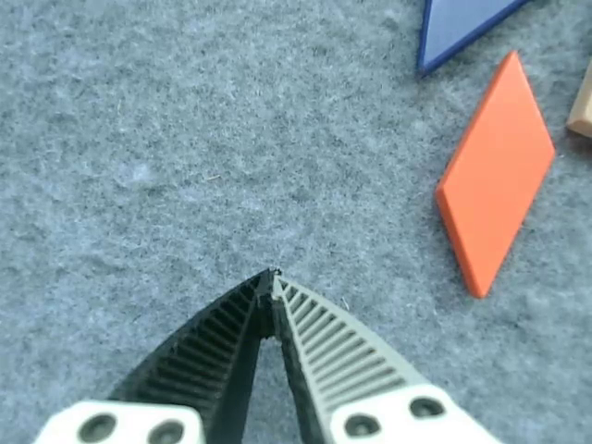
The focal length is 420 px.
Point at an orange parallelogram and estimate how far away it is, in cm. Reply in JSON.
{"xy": [490, 182], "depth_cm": 12.2}
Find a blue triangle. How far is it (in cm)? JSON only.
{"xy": [455, 23], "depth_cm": 12.7}
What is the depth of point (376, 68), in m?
0.135
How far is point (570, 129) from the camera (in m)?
0.130
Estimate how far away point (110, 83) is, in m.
0.140
